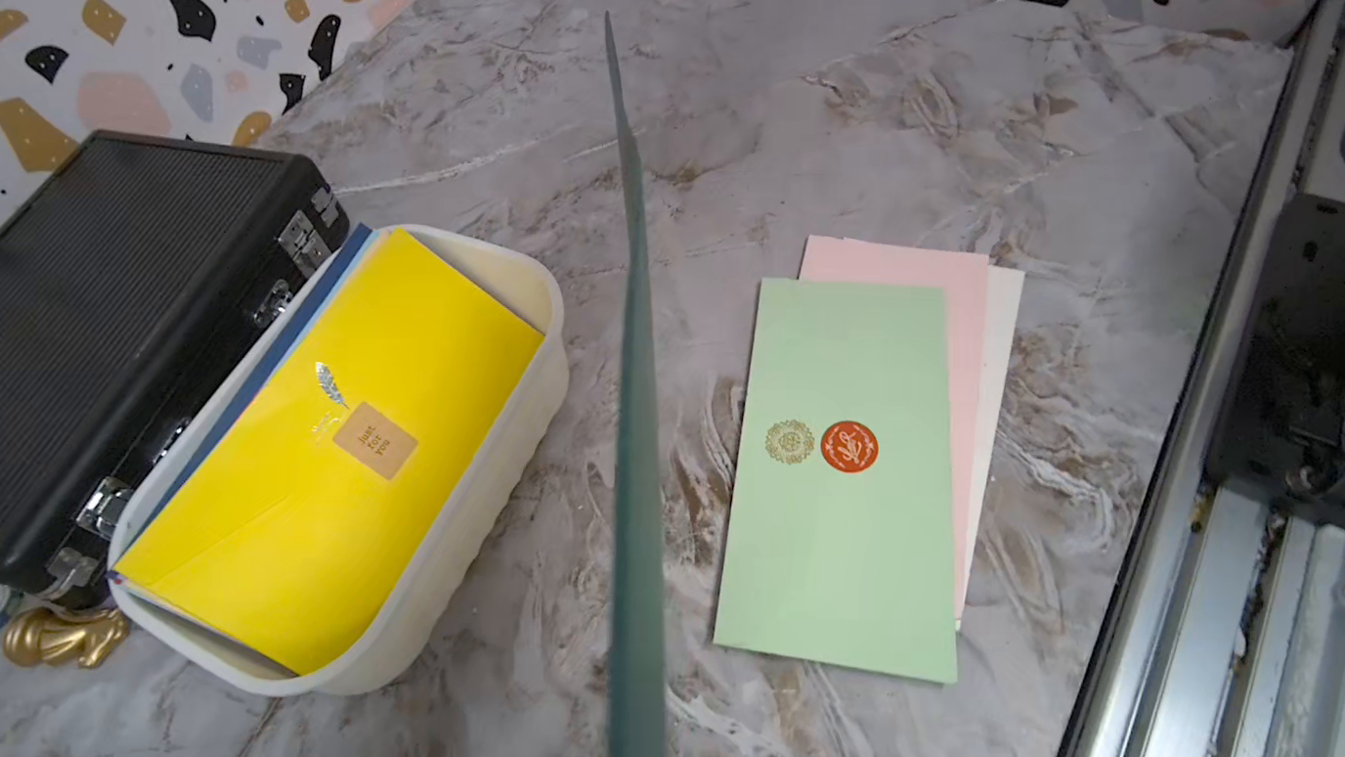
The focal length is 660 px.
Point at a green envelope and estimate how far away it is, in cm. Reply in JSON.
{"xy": [840, 536], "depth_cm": 33.7}
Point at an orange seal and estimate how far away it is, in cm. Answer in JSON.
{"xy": [852, 446], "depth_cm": 36.4}
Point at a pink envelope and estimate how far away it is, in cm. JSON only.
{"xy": [840, 259], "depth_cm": 43.1}
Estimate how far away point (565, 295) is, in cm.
45.0
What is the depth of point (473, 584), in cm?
35.7
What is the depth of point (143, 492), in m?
0.328
